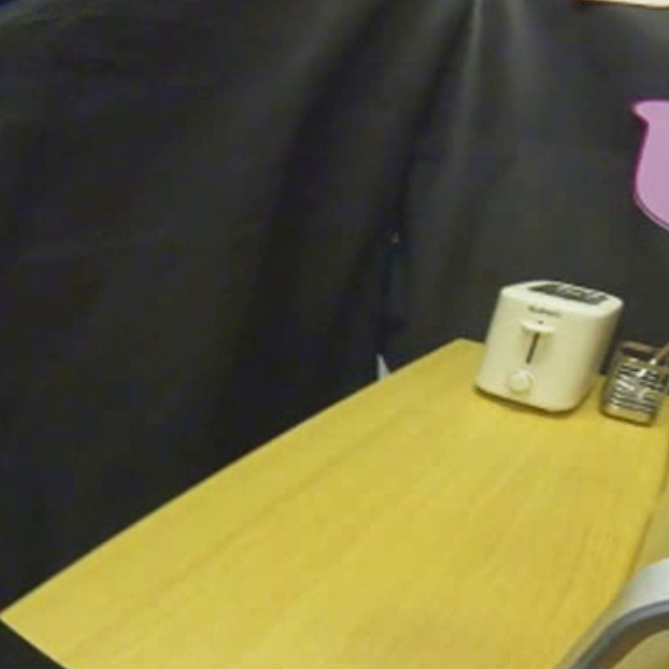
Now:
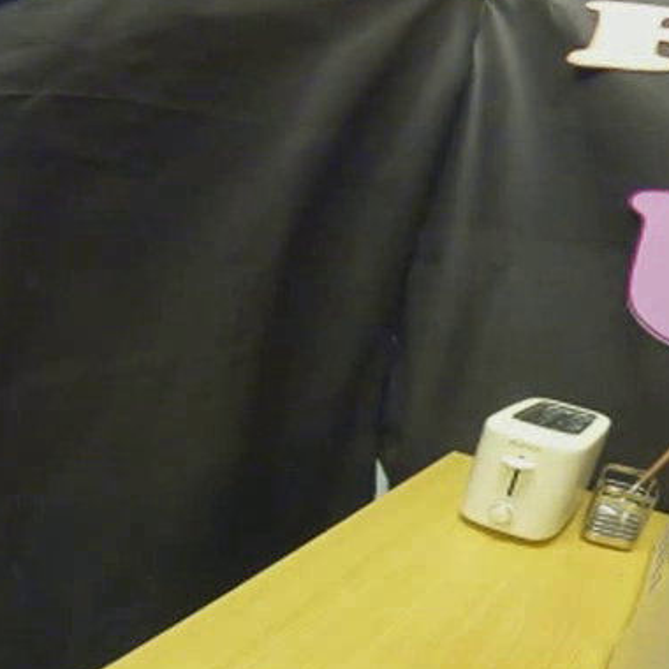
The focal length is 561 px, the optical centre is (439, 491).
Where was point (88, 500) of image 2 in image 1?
[85, 387]
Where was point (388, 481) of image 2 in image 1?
[389, 368]
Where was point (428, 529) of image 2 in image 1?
[441, 401]
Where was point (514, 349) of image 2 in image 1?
[520, 239]
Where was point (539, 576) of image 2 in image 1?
[562, 446]
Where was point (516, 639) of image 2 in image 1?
[546, 507]
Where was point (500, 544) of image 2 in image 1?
[518, 415]
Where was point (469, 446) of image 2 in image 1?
[479, 326]
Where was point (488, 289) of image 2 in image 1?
[493, 183]
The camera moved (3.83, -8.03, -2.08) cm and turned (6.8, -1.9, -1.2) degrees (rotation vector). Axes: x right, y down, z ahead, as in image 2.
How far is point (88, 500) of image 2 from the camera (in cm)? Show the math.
Same point in image 1: (85, 387)
Lens distortion: too large to triangulate
Depth by eye ~ 52.6 cm
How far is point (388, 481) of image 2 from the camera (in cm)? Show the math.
Same point in image 1: (389, 368)
Lens distortion: too large to triangulate
Depth by eye ~ 97.8 cm
